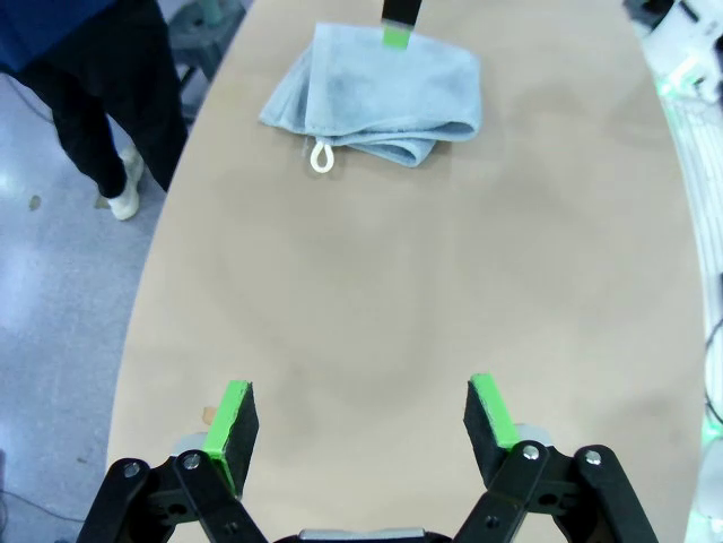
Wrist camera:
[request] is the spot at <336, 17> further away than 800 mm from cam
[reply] Nope
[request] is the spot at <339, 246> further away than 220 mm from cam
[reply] Yep
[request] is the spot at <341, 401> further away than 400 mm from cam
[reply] Nope
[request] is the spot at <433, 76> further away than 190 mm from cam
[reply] Yep
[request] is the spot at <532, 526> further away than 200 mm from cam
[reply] Yep
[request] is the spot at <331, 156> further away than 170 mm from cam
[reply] Yep
